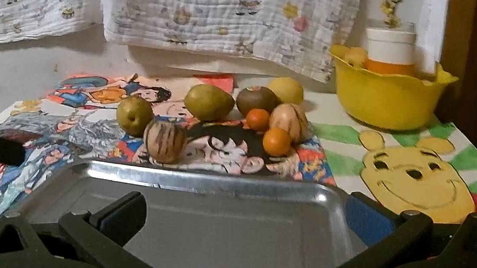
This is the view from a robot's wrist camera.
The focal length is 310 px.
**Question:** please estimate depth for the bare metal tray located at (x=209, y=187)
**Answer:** The depth is 29.9cm.

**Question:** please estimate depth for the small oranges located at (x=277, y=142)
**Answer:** The depth is 36.5cm.

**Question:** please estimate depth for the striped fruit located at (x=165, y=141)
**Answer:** The depth is 32.9cm.

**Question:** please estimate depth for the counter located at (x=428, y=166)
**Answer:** The depth is 35.3cm.

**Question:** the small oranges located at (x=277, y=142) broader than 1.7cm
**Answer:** Yes

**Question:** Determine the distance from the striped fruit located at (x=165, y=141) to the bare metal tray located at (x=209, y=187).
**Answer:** About 7.4cm, straight-line.

